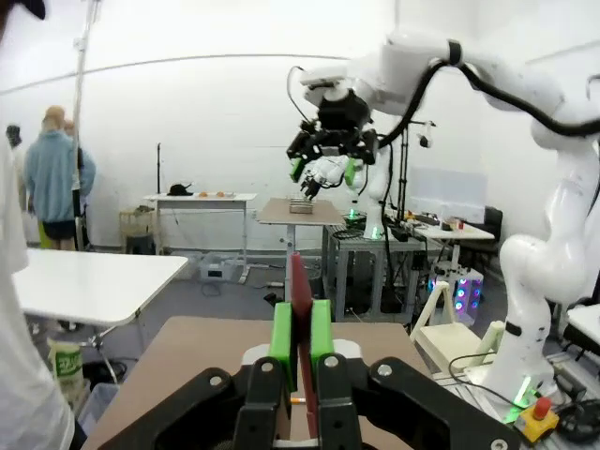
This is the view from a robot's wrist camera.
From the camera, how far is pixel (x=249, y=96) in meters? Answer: 3.8 m
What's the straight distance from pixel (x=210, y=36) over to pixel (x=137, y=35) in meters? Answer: 1.0 m
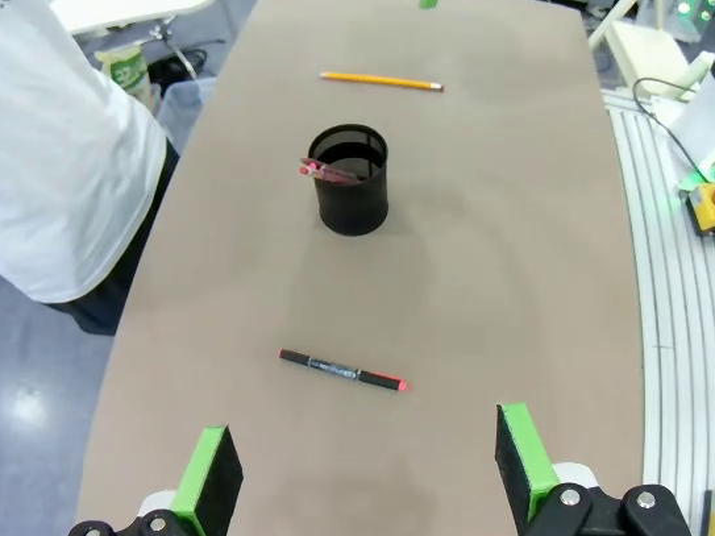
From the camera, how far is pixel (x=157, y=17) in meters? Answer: 0.8 m
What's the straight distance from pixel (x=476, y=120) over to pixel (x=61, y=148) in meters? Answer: 0.6 m
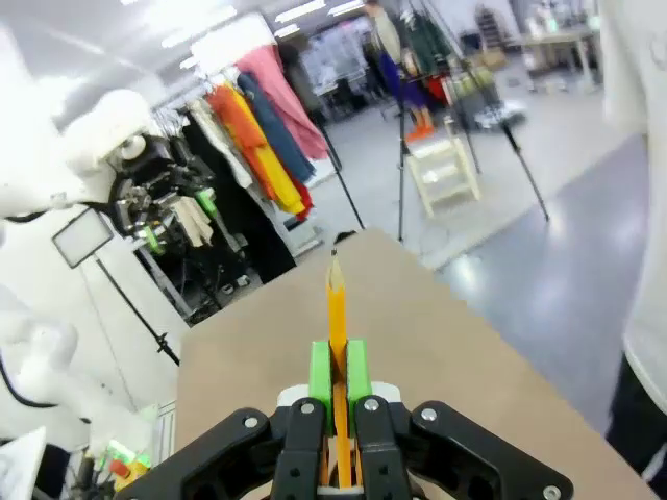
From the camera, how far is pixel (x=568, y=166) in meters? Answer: 2.5 m
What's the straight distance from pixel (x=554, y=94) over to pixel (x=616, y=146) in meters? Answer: 2.0 m
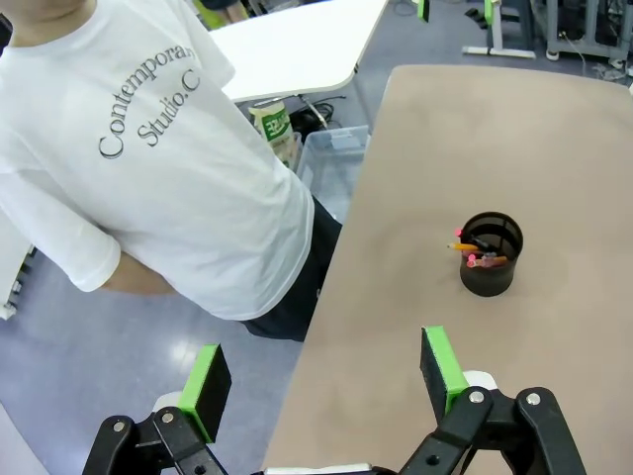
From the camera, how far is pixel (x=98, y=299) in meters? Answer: 2.2 m
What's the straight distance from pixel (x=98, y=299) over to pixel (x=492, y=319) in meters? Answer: 2.5 m
